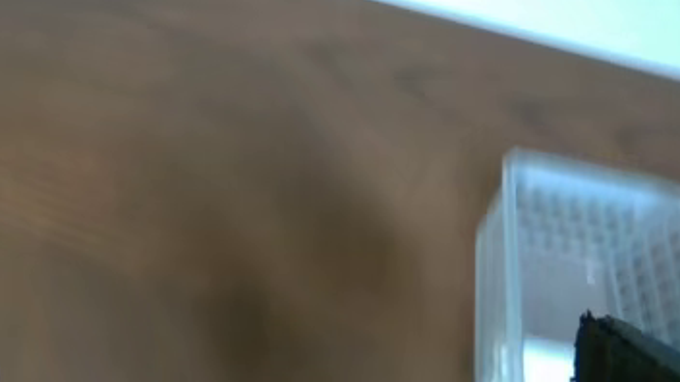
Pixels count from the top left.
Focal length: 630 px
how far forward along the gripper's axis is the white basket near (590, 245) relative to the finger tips 31.2 cm
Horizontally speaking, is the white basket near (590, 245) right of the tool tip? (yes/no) yes
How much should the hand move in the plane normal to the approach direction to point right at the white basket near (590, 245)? right by 23.6 cm and down by 21.2 cm
